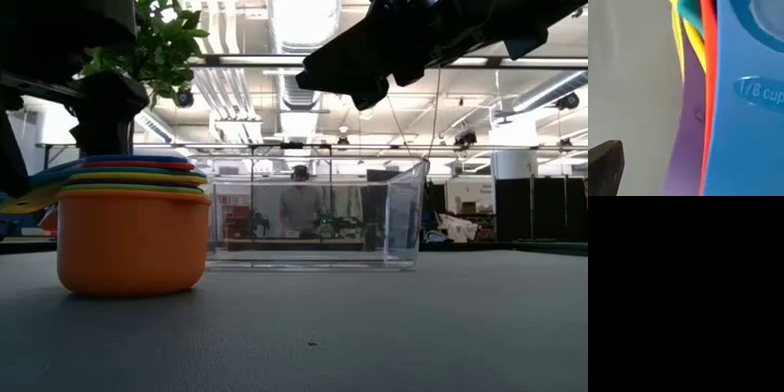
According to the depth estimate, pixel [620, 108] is 19.0 cm from the camera.
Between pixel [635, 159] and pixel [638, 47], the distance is 6.5 cm.
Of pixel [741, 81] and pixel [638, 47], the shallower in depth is pixel [741, 81].
